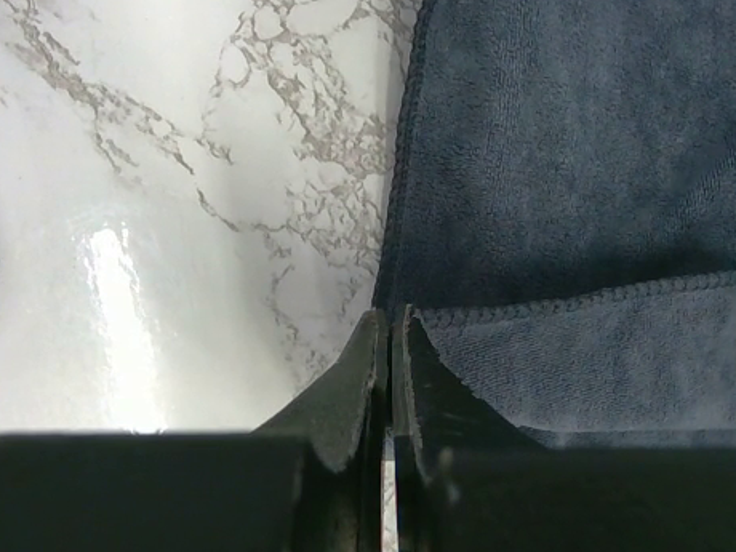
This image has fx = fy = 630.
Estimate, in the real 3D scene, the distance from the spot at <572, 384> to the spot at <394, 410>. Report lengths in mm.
Roughly 127 mm.
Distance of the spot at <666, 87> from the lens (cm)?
Roughly 21.2 cm.
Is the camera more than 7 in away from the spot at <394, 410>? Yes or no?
No.
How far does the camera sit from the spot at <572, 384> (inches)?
Roughly 7.8 in.
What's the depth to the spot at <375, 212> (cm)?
Roughly 20.6 cm.
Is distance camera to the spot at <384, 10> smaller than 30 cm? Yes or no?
Yes.
